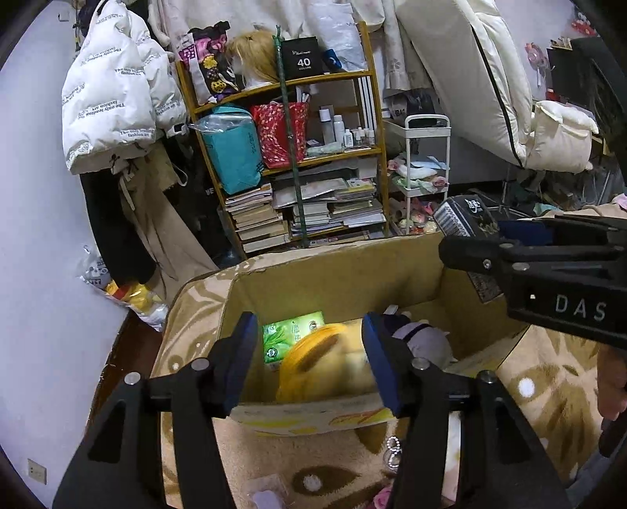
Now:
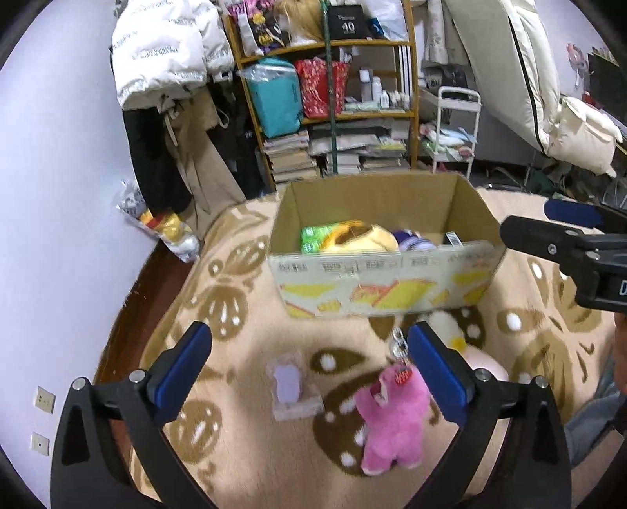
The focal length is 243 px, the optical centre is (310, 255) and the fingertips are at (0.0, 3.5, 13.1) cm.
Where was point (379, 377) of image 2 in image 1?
[373, 500]
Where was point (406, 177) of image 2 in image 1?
[381, 251]
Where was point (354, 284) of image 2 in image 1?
[329, 416]
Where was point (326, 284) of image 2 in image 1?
[294, 419]
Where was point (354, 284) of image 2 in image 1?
[330, 416]
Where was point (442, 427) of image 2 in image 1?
out of view
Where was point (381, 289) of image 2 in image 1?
[365, 414]
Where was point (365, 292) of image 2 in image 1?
[346, 418]
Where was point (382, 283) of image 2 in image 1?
[366, 410]
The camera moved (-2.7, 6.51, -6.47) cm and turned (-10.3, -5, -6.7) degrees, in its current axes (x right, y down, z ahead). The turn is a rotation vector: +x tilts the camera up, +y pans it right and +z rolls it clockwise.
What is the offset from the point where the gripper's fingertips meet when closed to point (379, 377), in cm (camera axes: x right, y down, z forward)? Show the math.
Same point in image 1: (373, 500)
Lens distortion: too large to triangulate
Depth ≈ 21.1 cm
Right of the camera ≈ 6.8 cm
Down from the camera ≈ 12.1 cm
Offset = (right, down, depth) - fingertips = (6.8, 12.1, 21.1) - (0.0, 3.5, 13.1) = (6.8, 8.6, 8.0) cm
If I closed now, would that point be between the fingertips? no
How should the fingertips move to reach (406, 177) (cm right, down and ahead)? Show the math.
Same point in image 1: (381, 251)
Lens distortion: too large to triangulate
Depth ≈ 29.4 cm
Right of the camera ≈ 12.9 cm
Down from the camera ≈ -10.4 cm
Offset = (right, down, depth) - fingertips = (12.9, -10.4, 29.4) - (0.0, 3.5, 13.1) = (12.9, -13.9, 16.3) cm
If I closed now, would that point be between the fingertips? no
